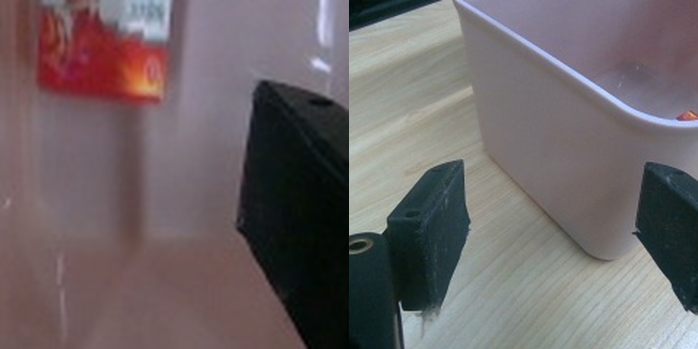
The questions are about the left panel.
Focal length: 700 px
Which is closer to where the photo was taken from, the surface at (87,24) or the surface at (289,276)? The surface at (289,276) is the nearer one.
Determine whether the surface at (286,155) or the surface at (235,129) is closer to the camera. The surface at (286,155) is nearer.
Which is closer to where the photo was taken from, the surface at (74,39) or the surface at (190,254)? The surface at (74,39), I think.
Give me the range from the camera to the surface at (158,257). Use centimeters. Roughly 26 centimeters from the viewpoint.
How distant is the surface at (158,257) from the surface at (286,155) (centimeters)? Roughly 17 centimeters.
